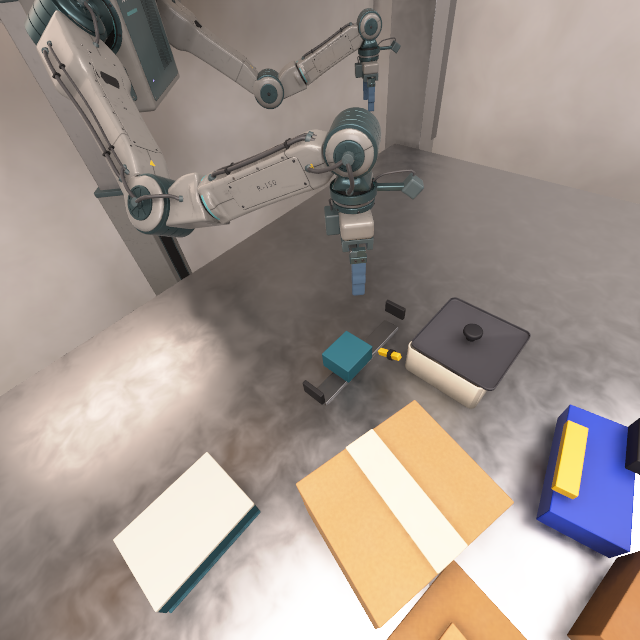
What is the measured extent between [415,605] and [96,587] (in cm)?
48.6

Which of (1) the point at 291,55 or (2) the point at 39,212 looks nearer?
(2) the point at 39,212

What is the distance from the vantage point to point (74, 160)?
136.9 cm

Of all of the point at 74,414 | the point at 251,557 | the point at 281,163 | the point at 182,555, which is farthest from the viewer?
the point at 74,414

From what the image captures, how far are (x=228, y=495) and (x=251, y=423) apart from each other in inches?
6.27

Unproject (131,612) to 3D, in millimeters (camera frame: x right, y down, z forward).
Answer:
(-281, 437, 526)

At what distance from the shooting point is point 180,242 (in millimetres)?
1877

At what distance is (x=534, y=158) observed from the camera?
2019 millimetres

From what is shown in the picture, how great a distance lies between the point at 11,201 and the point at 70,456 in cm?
111.3

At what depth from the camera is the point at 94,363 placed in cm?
85.1

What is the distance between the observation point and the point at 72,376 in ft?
2.73

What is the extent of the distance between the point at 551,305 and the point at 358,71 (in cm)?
93.7

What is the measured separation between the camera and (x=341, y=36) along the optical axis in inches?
42.12

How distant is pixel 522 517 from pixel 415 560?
26.0 centimetres

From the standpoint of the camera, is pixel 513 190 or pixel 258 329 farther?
pixel 513 190

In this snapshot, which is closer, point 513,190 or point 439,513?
point 439,513

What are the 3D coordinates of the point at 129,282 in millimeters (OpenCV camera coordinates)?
(-957, -188, 1767)

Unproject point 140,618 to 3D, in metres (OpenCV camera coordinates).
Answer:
(-0.265, 0.441, 0.520)

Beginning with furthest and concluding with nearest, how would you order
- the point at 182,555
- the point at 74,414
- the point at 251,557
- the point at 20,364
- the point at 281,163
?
the point at 20,364 → the point at 74,414 → the point at 251,557 → the point at 182,555 → the point at 281,163

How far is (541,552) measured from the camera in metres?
0.53

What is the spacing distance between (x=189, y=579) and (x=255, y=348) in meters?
0.45

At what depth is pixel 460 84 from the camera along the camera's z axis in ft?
6.72

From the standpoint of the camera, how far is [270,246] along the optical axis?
1.10m
